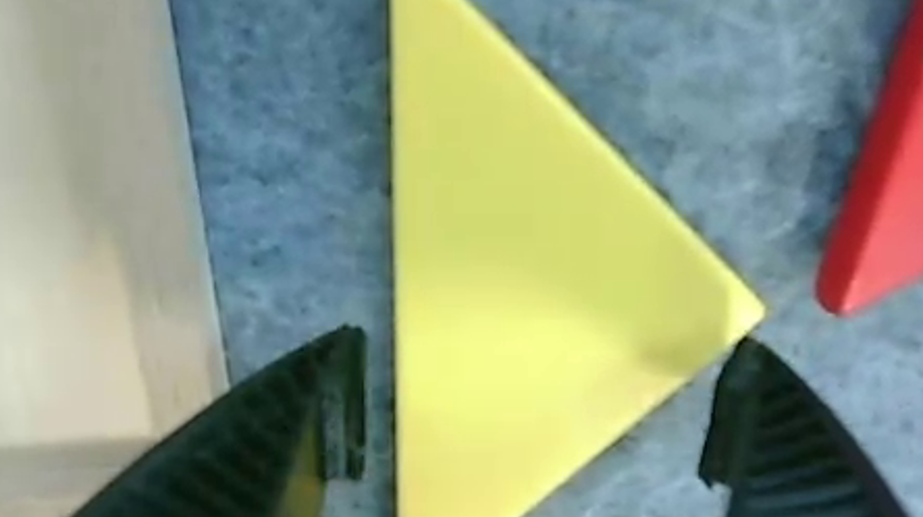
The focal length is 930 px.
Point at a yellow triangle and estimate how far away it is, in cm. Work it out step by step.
Pixel: (558, 300)
Edge pixels: (396, 271), (726, 266)
Apparent size = √((726 - 396)² + (271 - 266)²) = 330 px
Real size ≈ 4.4 cm
Depth = focal length · real size / apparent size = 930 · 4.4 / 330 = 12.4 cm
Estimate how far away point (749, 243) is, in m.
0.132
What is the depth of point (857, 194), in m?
0.125
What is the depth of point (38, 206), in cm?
13.2
